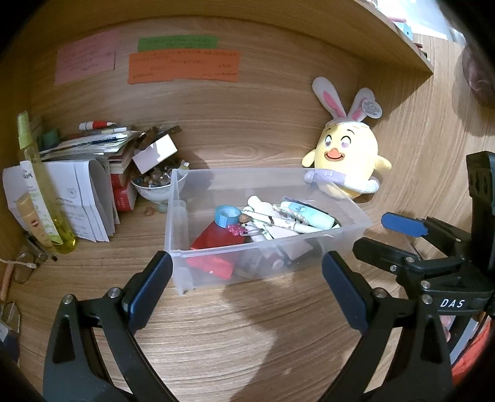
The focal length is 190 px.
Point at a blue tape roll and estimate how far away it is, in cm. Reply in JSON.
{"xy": [227, 215], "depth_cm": 29.6}
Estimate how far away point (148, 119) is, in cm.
30.1
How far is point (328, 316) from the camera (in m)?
0.182
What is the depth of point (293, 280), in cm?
22.8
